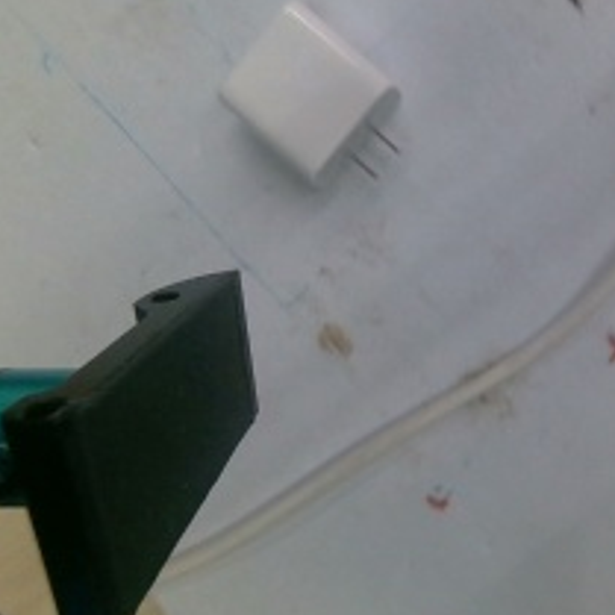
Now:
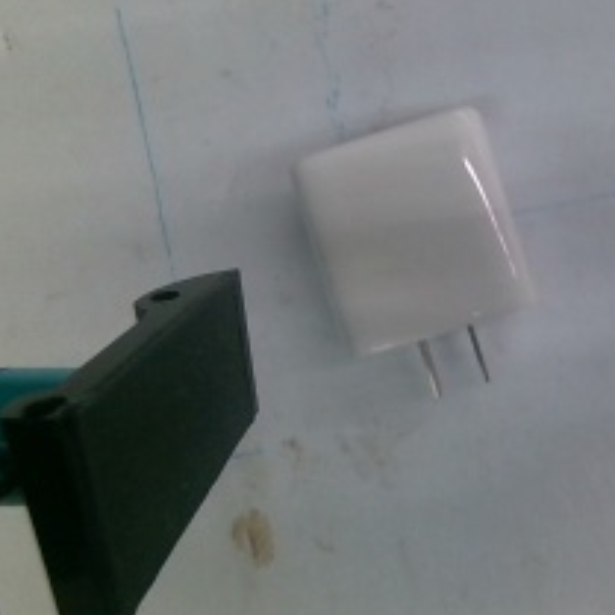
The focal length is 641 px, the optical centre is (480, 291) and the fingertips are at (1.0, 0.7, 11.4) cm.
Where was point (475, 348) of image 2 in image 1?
[391, 147]
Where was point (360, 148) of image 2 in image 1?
[248, 61]
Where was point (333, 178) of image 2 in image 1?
[247, 88]
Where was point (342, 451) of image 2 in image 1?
[354, 257]
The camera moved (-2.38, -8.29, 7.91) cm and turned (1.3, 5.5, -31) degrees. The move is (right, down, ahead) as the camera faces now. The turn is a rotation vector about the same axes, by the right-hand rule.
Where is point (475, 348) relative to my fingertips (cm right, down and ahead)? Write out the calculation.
In image 1: (391, 147)
Lens distortion: small
Without the rotation = (391, 147) rotated by (-1.3, -5.5, 31) degrees = (415, 118)
Shift in y = 118 − 348 = -230 px
Pixels from centre = 118 − 291 = -173 px
Depth = (focal length × move down − pixels from centre × move ahead) / shift = (641 × (-8.29) − (-173) × 7.91) / (-230) = (-5313.89 − (-1368.43)) / (-230) = -3945.46 / (-230) = 17.2 cm
Right of the camera = (x − centre x) × depth / focal length = (475 − 480) × 17.2 / 641 = -0.1 cm
Down from the camera = (y − centre y) × depth / focal length = (348 − 291) × 17.2 / 641 = 1.5 cm
Offset = (right, down, depth) − fingertips = (-0.1, 1.5, 17.2) − (1.0, 0.7, 11.4) = (-1.1, 0.8, 5.8) cm
Would closing now pinch that exact spot? no
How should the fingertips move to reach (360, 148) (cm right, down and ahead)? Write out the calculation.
In image 1: (248, 61)
Lens distortion: small
Without the rotation = (248, 61) rotated by (-1.3, -5.5, 31) degrees = (335, -34)
Shift in y = -34 − 148 = -182 px
Pixels from centre = -34 − 291 = -325 px
Depth = (focal length × move down − pixels from centre × move ahead) / shift = (641 × (-8.29) − (-325) × 7.91) / (-182) = (-5313.89 − (-2570.75)) / (-182) = -2743.14 / (-182) = 15.1 cm
Right of the camera = (x − centre x) × depth / focal length = (360 − 480) × 15.1 / 641 = -2.8 cm
Down from the camera = (y − centre y) × depth / focal length = (148 − 291) × 15.1 / 641 = -3.4 cm
Offset = (right, down, depth) − fingertips = (-2.8, -3.4, 15.1) − (1.0, 0.7, 11.4) = (-3.8, -4.1, 3.7) cm
Would closing now pinch that exact spot? no
